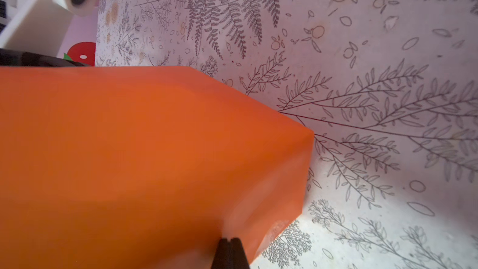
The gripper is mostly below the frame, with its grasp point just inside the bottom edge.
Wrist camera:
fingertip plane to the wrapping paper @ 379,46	7 centimeters
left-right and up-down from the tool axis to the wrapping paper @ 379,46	right by 9 centimeters; up by 8 centimeters
